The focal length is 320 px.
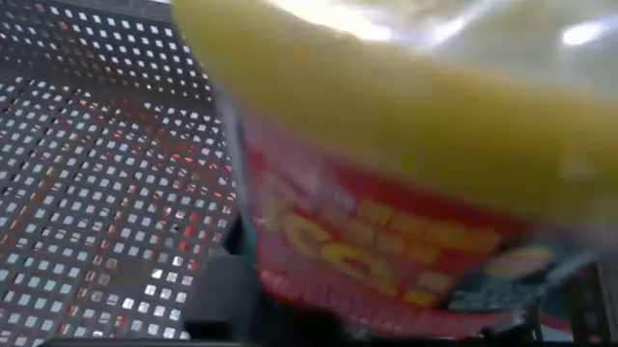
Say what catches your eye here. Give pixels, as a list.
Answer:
- canister (387, 193)
- basket mesh (97, 173)

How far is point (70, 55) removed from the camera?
26.6cm

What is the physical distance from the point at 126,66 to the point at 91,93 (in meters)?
0.04

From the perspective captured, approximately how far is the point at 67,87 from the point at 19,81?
4.3 centimetres

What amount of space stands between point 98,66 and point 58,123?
2.35 inches

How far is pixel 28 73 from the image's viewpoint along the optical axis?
11.11 inches

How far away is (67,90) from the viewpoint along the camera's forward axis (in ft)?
0.90

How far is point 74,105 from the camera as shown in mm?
274

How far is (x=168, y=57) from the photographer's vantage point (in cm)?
25.4

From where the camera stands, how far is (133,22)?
0.24m

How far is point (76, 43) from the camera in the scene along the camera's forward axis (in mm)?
256

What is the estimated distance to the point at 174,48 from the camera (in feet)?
0.81

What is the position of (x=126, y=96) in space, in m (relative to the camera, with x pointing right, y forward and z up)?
(-0.163, 0.281, 0.074)

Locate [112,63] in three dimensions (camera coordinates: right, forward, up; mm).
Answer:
(-166, 265, 98)

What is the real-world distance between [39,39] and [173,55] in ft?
0.37
